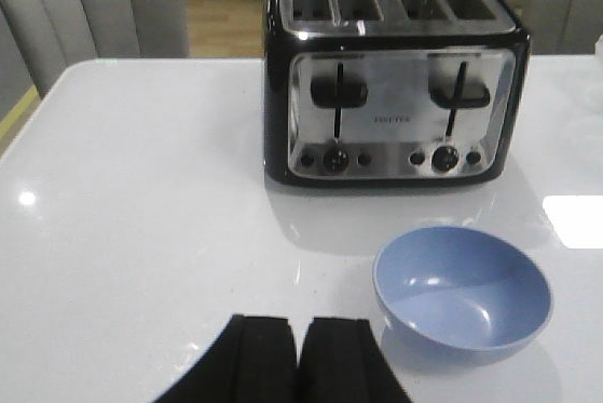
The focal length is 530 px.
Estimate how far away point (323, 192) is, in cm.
59.4
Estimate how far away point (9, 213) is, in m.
0.564
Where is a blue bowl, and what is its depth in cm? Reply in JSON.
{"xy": [456, 286], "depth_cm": 47.2}
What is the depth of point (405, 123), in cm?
53.8
